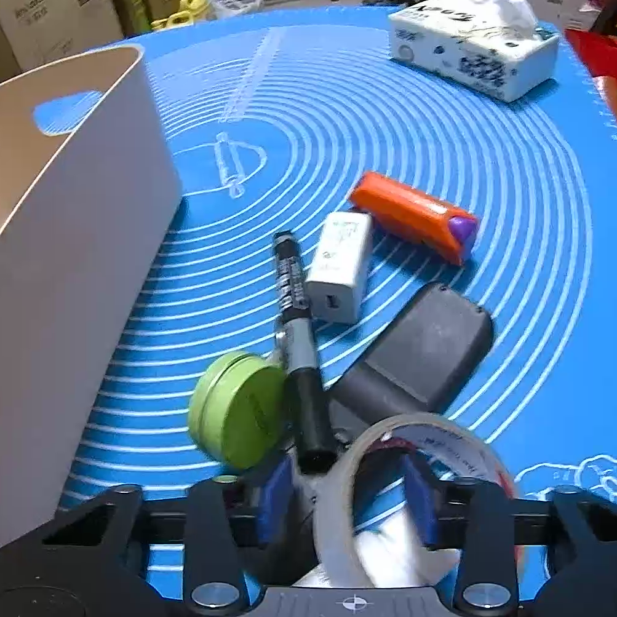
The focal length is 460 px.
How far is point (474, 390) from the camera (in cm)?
21.6
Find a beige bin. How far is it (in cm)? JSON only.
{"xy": [10, 252], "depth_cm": 13.6}
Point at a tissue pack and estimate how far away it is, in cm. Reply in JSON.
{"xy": [478, 35], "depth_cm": 30.1}
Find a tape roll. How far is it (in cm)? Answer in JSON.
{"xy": [430, 433], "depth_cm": 18.3}
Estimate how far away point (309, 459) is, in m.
0.177
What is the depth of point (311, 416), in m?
0.180
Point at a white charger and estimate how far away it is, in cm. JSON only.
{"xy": [338, 272], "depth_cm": 21.2}
